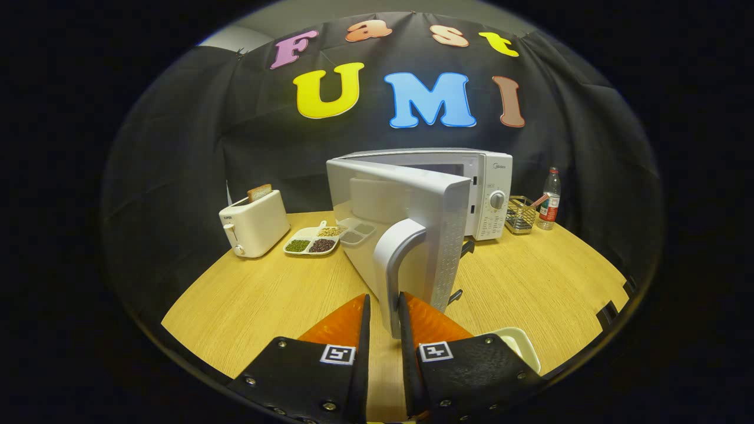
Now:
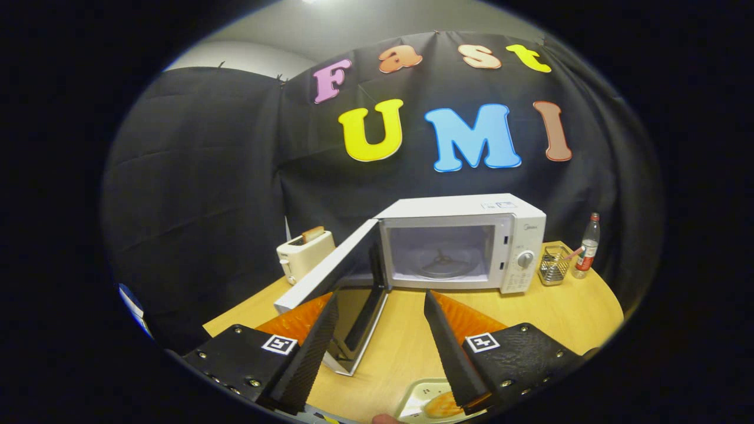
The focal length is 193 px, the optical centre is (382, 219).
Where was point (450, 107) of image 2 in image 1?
[411, 72]
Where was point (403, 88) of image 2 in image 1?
[367, 53]
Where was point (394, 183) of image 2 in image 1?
[345, 140]
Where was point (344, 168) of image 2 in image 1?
[292, 129]
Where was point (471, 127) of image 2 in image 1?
[430, 90]
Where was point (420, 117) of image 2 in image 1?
[380, 79]
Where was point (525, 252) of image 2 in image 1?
[497, 192]
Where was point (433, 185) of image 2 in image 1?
[386, 140]
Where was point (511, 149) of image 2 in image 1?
[467, 111]
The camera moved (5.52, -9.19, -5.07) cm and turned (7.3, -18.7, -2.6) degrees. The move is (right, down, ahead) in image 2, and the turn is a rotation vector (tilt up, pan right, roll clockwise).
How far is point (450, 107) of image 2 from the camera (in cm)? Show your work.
In image 1: (411, 72)
Lens distortion: too large to triangulate
Depth ≈ 60.5 cm
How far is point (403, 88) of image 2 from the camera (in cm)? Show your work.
In image 1: (367, 53)
Lens distortion: too large to triangulate
Depth ≈ 64.8 cm
